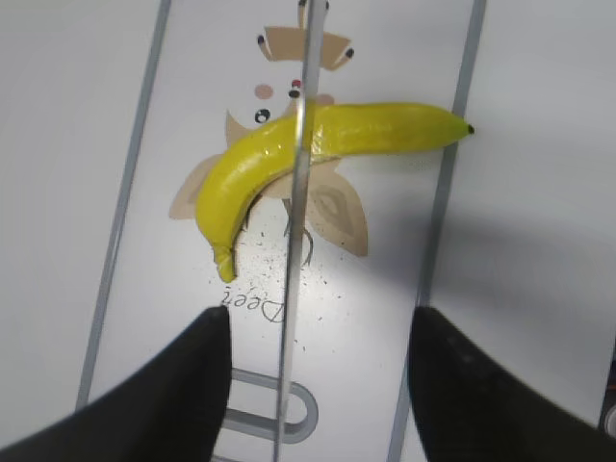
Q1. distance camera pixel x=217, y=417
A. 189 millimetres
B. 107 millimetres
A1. B.

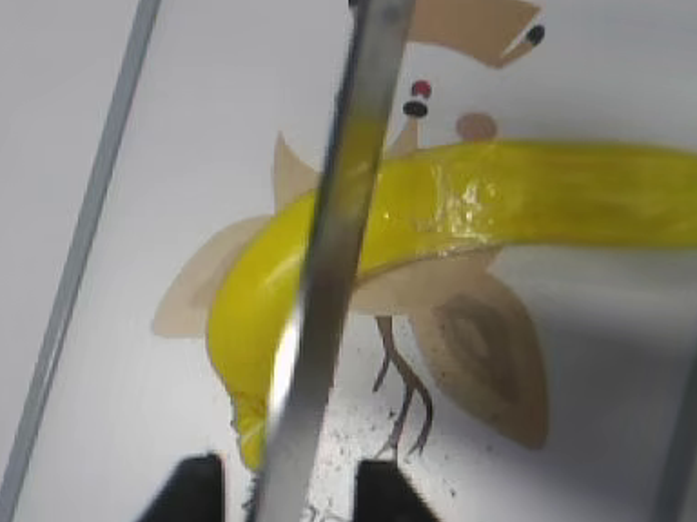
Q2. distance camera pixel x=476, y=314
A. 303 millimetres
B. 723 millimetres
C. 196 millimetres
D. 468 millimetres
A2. A.

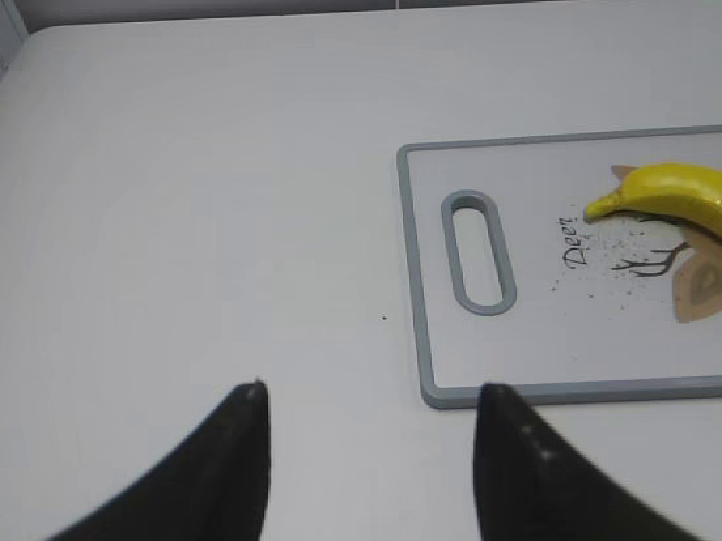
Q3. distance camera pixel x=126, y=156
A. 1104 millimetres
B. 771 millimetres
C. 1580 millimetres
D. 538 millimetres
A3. D.

